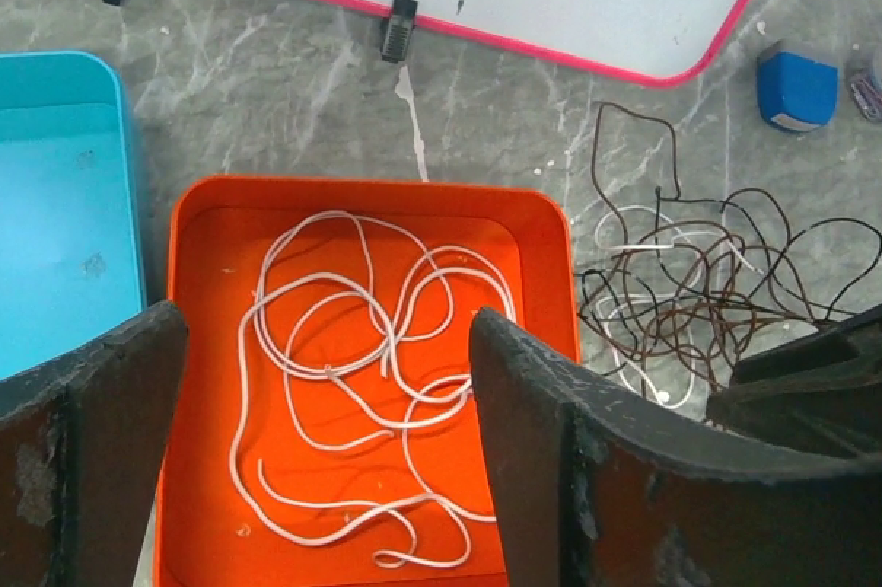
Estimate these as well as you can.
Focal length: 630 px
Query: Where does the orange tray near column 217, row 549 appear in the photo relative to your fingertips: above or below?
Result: In the photo, the orange tray near column 217, row 549 is below the fingertips.
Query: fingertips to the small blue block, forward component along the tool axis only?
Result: The fingertips would come level with the small blue block after a forward move of 256 millimeters.
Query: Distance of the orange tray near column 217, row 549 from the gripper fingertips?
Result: The separation between the fingertips and the orange tray measures 196 millimeters.
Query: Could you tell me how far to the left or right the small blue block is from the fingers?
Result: The horizontal offset in the image from the tool tip to the small blue block is 286 millimeters right.
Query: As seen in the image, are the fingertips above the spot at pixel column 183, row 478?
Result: Yes.
